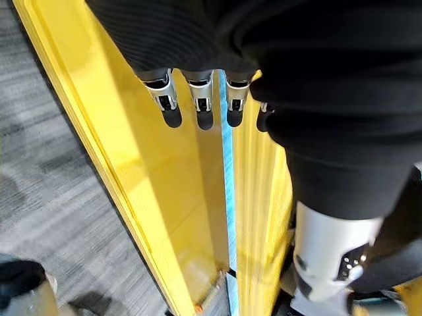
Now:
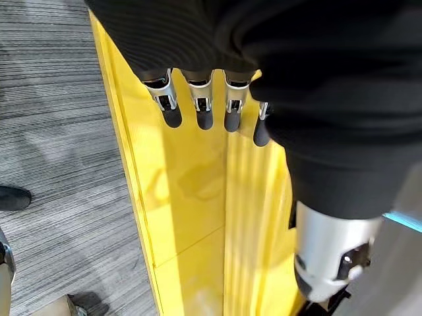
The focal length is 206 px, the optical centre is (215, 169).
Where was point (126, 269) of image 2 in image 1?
[119, 261]
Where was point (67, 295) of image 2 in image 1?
[68, 304]
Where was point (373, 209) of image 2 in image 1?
on the gripper
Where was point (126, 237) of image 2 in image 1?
[111, 232]
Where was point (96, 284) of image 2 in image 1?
[93, 283]
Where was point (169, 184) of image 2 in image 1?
[148, 173]
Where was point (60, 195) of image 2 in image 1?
[28, 211]
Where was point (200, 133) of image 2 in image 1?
hidden
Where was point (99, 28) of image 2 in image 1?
[33, 19]
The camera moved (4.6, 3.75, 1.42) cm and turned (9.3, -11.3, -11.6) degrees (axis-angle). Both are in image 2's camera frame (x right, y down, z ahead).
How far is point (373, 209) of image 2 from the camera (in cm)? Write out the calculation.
Match in image 1: it moves with the camera, so can't triangulate
Estimated depth ≈ 6.2 cm
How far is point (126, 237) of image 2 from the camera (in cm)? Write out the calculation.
Match in image 1: (111, 232)
Lens distortion: small
Corrected for the turn = (111, 232) rotated by (-9.3, 11.3, 11.6) degrees = (140, 245)
Shift in x = 140 − 126 = 14 px
Pixels from centre = 140 − 215 = -75 px
Depth = (focal length × move right − pixels from centre × move ahead) ÷ shift = (206 × 4.6 − (-75) × 1.42) ÷ 14 = (947.6 − (-106.5)) ÷ 14 = 1054.1 ÷ 14 = 75.3 cm
